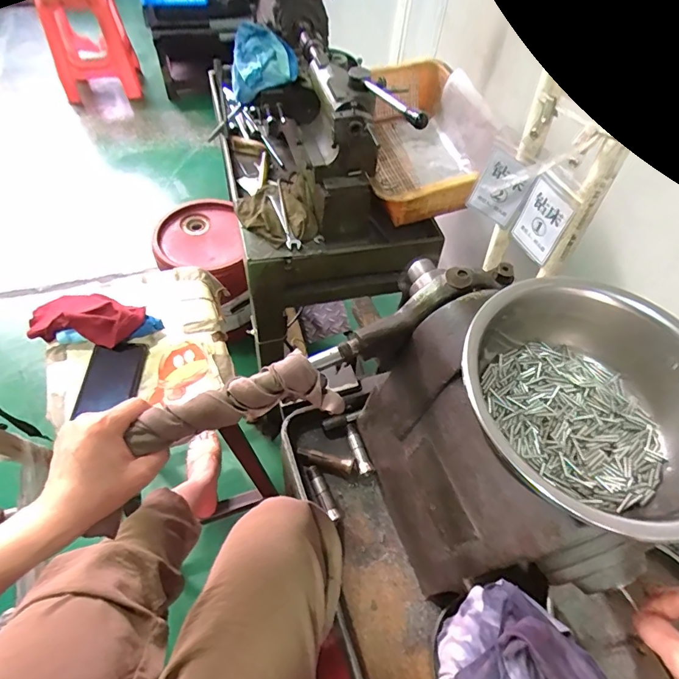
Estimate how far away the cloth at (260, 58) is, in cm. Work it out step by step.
Edges: (248, 21), (248, 103)
Physical size ≈ 13.6 cm
Apparent size = 103 - 21 = 82 px
Focal length ≈ 440 px
Distance from the camera = focal length * physical size / apparent size = 440 * 13.6 / 82 = 73.0 cm
